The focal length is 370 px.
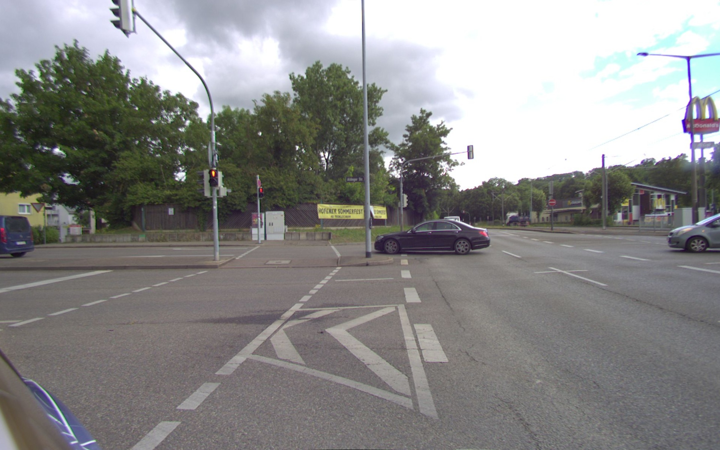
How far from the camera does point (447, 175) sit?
3908 centimetres

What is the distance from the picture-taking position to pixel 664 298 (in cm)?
650

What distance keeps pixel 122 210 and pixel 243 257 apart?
15.1m

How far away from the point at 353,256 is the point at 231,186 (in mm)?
12491

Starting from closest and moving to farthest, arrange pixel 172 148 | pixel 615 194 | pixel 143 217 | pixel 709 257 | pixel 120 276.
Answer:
pixel 120 276
pixel 709 257
pixel 143 217
pixel 172 148
pixel 615 194

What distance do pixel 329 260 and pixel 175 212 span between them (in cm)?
1524

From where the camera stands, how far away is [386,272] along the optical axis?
1126 centimetres

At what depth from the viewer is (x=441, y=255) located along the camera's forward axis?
52.9ft

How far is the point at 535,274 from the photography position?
32.3 ft

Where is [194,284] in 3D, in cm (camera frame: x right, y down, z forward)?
(-405, 148, 947)

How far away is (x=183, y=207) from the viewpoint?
24.1m

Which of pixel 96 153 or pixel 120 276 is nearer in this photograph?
pixel 120 276

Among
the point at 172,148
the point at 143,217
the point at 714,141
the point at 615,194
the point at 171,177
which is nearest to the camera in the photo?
the point at 143,217

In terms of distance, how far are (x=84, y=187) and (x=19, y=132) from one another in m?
8.41

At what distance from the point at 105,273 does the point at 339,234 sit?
50.7 ft

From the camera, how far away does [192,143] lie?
27631mm

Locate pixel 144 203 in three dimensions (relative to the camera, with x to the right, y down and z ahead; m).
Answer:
(-13.35, -1.23, 23.84)

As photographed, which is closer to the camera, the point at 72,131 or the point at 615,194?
the point at 72,131

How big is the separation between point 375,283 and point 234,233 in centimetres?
1677

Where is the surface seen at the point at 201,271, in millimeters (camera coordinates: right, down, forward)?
(-4889, 1477, 11961)

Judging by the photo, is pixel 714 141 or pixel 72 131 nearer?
pixel 72 131

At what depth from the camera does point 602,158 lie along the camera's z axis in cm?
3676

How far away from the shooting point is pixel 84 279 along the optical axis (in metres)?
10.4
